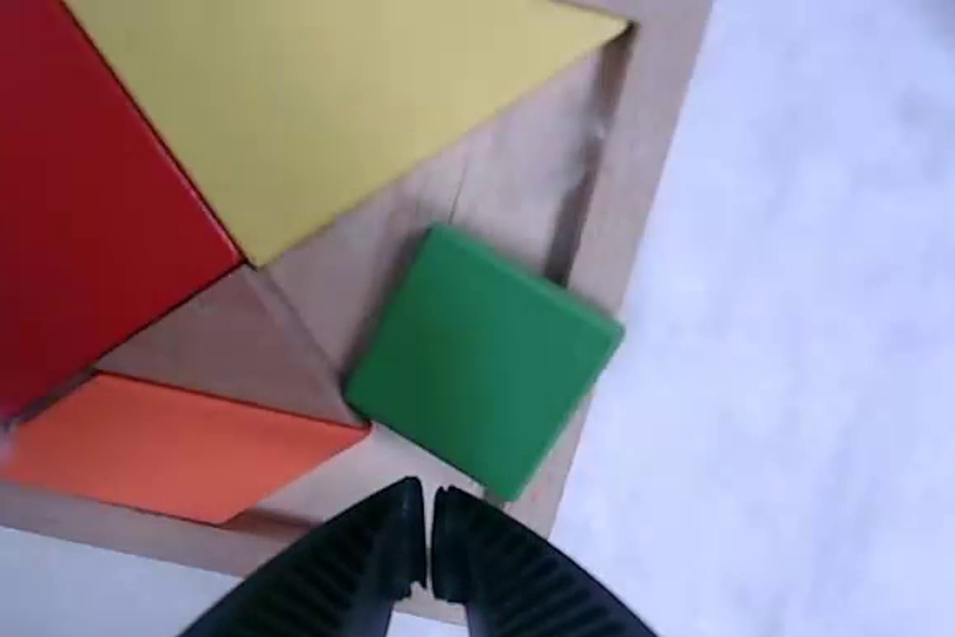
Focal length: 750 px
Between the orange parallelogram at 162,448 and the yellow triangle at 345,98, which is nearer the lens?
the yellow triangle

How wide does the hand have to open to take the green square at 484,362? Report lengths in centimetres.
4.0 centimetres

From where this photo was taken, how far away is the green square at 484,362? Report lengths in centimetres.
13.4 centimetres

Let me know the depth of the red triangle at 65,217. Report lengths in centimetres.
12.6 centimetres

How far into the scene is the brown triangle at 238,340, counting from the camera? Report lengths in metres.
0.134 metres

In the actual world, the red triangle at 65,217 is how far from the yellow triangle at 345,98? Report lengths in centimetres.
5.1 centimetres

